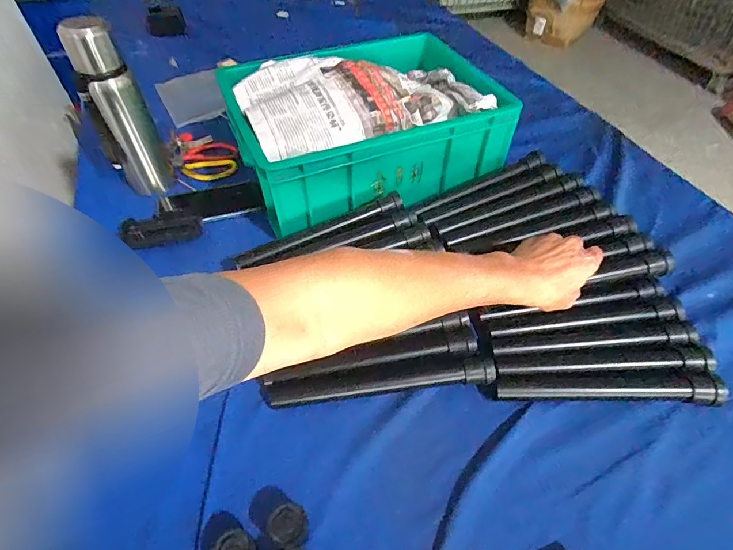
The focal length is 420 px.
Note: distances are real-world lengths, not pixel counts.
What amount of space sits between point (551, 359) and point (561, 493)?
0.14 metres

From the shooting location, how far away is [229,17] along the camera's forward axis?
1.16 meters

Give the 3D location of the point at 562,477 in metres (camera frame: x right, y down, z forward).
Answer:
(0.197, 0.202, 0.416)

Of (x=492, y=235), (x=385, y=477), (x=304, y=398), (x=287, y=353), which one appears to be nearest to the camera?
(x=287, y=353)

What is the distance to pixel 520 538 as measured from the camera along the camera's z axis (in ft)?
1.26

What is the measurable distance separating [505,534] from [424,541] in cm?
7.6

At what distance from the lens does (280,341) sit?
11.14 inches

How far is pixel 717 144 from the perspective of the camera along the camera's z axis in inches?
78.24

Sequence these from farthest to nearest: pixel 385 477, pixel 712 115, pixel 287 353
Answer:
1. pixel 712 115
2. pixel 385 477
3. pixel 287 353

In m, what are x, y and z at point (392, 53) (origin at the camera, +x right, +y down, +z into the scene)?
(0.049, -0.409, 0.781)

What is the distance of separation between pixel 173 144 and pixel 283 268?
606 millimetres

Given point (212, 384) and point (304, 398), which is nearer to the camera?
point (212, 384)

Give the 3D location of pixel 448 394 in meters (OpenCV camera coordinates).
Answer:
(0.092, 0.133, 0.469)

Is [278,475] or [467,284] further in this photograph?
[278,475]

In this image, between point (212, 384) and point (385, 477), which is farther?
point (385, 477)

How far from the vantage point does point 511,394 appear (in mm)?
463

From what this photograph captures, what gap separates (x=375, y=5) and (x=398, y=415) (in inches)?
54.12

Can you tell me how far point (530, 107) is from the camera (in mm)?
868

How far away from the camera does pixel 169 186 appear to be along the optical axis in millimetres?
702

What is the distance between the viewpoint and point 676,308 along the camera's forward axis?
0.51m

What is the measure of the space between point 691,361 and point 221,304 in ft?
1.66

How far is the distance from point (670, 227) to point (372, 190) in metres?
0.47

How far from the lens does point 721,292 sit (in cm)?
55.7
